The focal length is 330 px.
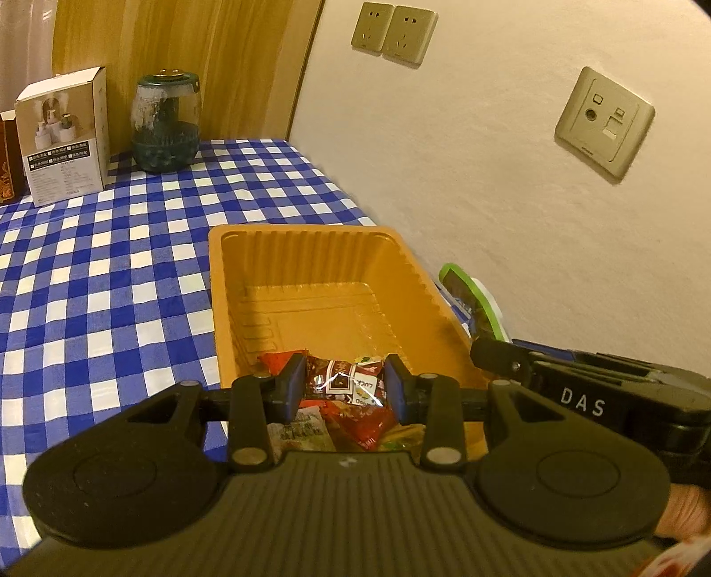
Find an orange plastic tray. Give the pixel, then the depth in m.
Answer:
(310, 248), 0.353 m

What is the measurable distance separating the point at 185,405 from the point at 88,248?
37.5 cm

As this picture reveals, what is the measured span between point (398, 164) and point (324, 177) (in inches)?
6.86

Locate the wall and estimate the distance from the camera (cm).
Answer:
[489, 199], 34.6 cm

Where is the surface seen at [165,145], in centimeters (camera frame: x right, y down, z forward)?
(-28.4, -21.2, 43.7)

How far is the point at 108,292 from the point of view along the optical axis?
0.942ft

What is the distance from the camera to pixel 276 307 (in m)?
0.338

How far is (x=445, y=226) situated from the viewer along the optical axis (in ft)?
1.338

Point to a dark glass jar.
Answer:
(166, 124)

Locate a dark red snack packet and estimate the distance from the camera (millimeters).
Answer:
(347, 381), 142 millimeters

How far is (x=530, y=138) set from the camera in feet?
0.933

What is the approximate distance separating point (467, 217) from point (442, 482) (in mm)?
368

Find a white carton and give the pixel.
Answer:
[61,142]

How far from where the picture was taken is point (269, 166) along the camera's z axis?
569 mm

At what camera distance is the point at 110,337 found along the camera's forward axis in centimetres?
25.3

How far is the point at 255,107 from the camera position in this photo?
59.6 centimetres

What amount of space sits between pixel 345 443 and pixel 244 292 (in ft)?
0.619

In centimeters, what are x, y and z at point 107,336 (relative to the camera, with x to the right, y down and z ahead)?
(-22.7, 5.4, 25.3)

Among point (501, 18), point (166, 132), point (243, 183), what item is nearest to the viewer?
point (501, 18)

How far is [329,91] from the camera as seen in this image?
1.774ft

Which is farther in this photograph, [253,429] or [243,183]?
[243,183]

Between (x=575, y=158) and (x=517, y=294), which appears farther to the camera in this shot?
(x=517, y=294)
